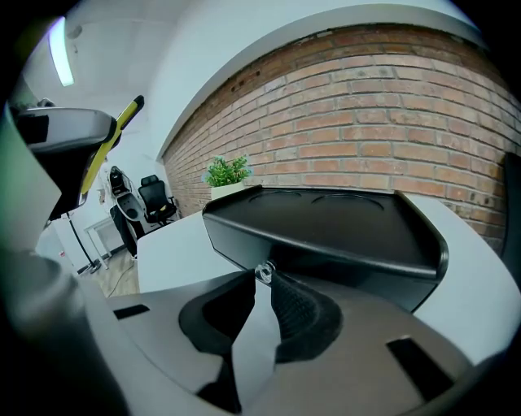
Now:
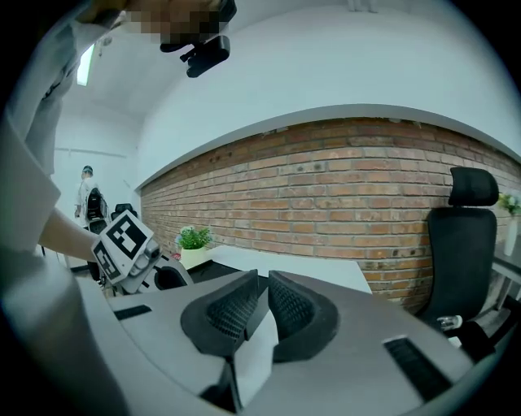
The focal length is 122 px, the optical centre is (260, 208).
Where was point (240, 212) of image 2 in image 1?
[282, 139]
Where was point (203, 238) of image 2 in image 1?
[239, 171]
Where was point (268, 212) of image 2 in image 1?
[324, 131]
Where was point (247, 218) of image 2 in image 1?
[292, 144]
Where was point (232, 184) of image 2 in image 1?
[266, 107]
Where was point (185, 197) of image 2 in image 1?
[208, 143]
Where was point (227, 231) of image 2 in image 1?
[266, 168]
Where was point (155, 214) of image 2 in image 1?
[180, 176]
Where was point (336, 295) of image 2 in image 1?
on the gripper
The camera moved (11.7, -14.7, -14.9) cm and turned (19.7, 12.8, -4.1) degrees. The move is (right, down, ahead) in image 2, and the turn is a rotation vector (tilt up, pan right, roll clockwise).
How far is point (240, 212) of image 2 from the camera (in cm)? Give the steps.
Same point in image 1: (282, 139)
Lens distortion: too large to triangulate
Depth ≈ 76.3 cm
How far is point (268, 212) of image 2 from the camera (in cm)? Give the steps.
Same point in image 1: (324, 131)
Lens distortion: too large to triangulate
Depth ≈ 67.5 cm
